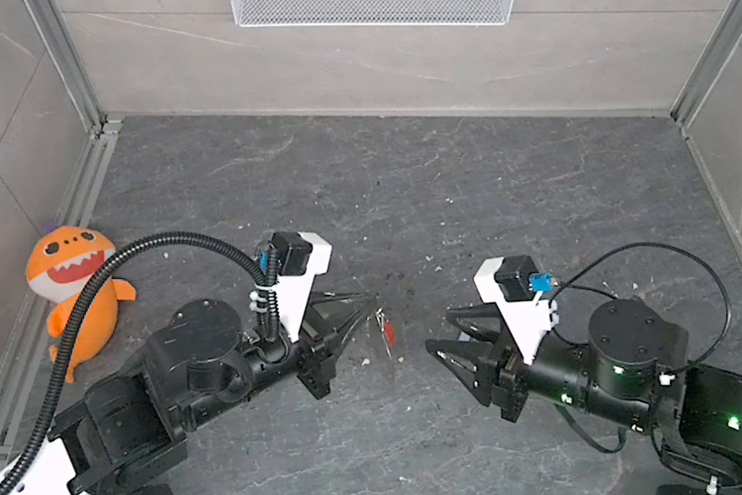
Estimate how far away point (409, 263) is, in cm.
101.6
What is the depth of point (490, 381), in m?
0.558
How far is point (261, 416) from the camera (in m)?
0.863
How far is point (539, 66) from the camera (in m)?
1.178
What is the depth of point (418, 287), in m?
0.990
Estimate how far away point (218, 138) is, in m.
1.193
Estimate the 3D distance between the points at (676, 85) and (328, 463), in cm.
95.4
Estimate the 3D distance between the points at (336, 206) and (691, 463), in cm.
70.3
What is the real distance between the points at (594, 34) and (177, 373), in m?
0.942
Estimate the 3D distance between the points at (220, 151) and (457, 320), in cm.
67.4
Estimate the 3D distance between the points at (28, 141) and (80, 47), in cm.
22.8
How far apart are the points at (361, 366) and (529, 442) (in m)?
0.253
